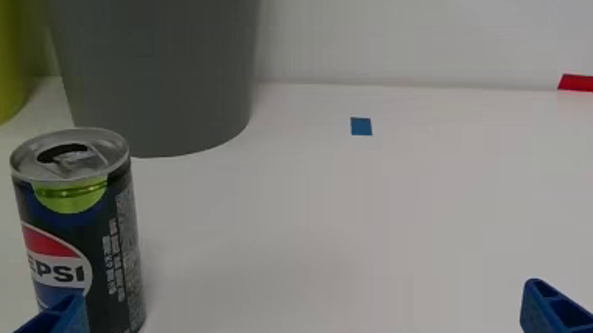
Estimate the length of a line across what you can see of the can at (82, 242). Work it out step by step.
True span ≈ 4.9 cm
Edges: (27, 248), (137, 237)
Apparent span = √((137 - 27)² + (248 - 237)²) = 111 px
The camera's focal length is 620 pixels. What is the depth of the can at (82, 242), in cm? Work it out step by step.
Distance = focal length · true span / apparent span = 620 · 4.9 / 111 = 27.4 cm
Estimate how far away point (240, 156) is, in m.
0.498
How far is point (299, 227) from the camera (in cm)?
41.1
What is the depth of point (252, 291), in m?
0.352
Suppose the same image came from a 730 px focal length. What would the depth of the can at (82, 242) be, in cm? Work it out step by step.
Distance = focal length · true span / apparent span = 730 · 4.9 / 111 = 32.2 cm
